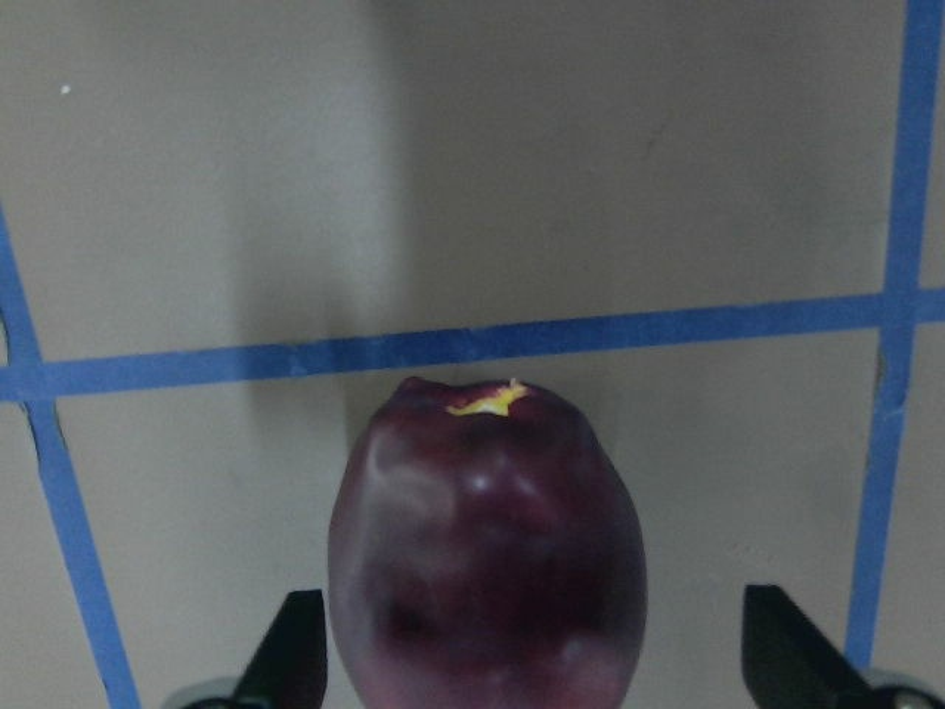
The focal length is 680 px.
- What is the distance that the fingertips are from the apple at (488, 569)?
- 0.7 inches
